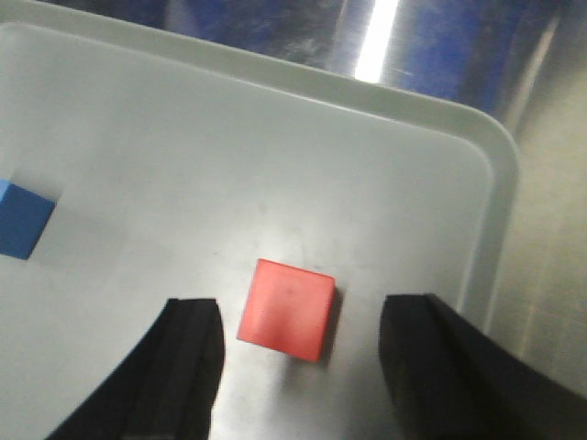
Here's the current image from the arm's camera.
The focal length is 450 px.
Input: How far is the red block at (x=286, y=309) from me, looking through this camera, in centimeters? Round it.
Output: 19 cm
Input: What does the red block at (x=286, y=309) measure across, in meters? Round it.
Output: 0.04 m
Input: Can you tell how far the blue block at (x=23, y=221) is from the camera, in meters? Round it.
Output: 0.24 m
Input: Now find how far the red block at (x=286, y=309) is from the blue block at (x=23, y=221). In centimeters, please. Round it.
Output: 15 cm
